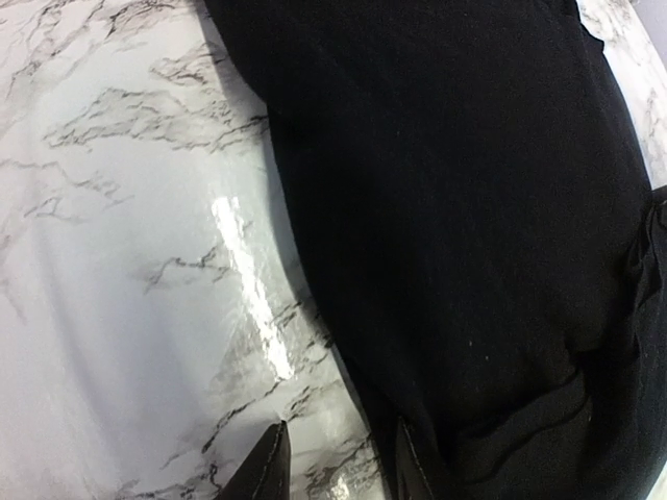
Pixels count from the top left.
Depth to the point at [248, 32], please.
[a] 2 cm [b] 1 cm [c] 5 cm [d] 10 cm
d

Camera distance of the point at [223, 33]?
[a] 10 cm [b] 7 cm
a

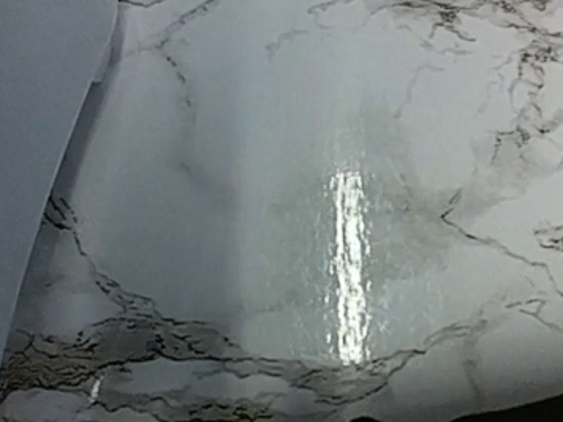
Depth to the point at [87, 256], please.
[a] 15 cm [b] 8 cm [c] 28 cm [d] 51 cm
a

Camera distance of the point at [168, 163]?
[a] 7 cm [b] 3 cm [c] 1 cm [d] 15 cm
d

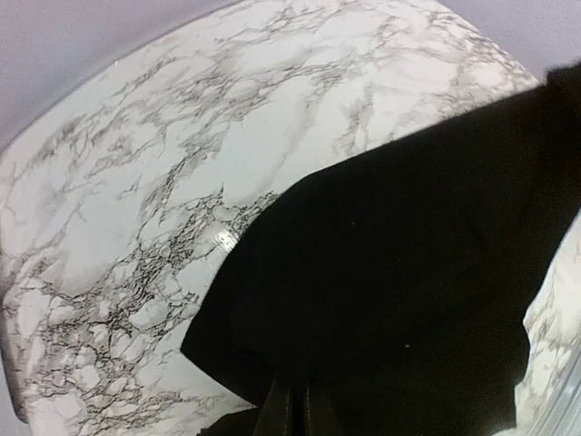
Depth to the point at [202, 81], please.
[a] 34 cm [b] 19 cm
a

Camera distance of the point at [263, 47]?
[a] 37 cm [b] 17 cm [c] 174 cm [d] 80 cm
a

